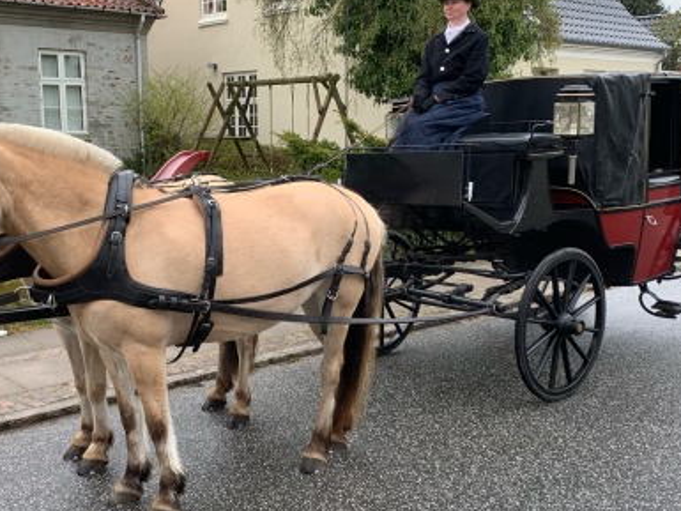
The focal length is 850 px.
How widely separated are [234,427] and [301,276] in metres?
1.34

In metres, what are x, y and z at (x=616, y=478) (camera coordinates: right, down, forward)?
(1.43, 1.16, 4.50)

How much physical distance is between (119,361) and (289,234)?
106 cm

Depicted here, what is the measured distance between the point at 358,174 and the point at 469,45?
114 cm

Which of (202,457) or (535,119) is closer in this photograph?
(202,457)

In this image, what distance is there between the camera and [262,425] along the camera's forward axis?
5.27 meters

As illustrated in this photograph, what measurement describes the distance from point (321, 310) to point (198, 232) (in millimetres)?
1000

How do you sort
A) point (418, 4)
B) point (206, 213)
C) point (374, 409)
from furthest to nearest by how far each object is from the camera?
1. point (418, 4)
2. point (374, 409)
3. point (206, 213)

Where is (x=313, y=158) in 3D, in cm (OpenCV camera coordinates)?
(-35, -126, 1107)

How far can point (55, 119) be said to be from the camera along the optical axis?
17.1 metres

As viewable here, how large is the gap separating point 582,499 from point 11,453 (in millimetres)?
3111

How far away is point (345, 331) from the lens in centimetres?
480

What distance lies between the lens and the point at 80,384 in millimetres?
4702

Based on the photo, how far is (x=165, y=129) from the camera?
58.6 feet

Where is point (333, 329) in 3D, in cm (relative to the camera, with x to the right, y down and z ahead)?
(-4, 42, 477)

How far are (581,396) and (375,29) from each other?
822 centimetres

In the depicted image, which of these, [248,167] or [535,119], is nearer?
[535,119]

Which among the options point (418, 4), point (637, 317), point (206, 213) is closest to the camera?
point (206, 213)

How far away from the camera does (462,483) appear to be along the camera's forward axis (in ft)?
14.5

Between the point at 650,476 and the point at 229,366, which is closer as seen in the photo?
the point at 650,476

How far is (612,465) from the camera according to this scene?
4.67 m

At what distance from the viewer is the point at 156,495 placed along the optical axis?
3963 mm

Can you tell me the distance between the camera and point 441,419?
539 centimetres
